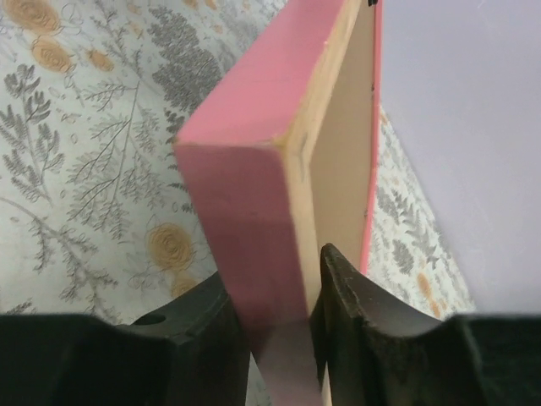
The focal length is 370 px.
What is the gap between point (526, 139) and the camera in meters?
0.604

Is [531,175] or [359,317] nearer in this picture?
[359,317]

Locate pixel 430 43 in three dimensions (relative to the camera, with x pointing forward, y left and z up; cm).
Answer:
(69.8, -31.3, 31.1)

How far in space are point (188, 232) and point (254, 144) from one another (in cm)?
25.6

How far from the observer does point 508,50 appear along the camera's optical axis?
2.009 feet

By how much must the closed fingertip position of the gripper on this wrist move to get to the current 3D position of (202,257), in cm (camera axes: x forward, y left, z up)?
(15.9, 6.3, -2.5)

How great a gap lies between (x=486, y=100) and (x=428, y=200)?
8.30 inches

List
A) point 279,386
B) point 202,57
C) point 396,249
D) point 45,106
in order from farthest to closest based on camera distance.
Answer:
point 396,249 → point 202,57 → point 45,106 → point 279,386

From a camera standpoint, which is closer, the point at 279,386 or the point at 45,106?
the point at 279,386

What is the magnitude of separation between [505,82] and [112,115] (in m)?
0.641

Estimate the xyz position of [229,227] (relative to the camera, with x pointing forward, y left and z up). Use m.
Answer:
(0.076, 0.008, -0.005)

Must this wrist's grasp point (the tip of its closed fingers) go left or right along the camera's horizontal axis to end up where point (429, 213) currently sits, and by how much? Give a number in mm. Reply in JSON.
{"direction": "right", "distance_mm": 307}

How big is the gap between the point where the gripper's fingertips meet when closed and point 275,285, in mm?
64

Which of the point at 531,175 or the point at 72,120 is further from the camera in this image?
the point at 531,175

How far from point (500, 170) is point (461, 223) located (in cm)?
12.1

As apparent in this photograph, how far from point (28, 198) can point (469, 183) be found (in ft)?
2.249

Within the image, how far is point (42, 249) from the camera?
23.2 cm

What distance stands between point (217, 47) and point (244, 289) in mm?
421

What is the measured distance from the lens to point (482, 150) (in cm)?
65.2

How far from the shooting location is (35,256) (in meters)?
0.227

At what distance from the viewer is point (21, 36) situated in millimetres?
284

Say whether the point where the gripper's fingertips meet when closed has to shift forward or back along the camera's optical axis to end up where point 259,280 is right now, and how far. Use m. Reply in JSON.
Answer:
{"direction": "back", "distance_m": 0.064}

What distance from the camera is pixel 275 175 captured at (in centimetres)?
6.6

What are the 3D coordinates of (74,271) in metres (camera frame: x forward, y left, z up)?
(0.239, 0.125, -0.044)

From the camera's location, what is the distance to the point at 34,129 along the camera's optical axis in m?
0.260

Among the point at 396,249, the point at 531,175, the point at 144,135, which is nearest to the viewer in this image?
the point at 144,135

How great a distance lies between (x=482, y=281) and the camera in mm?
669
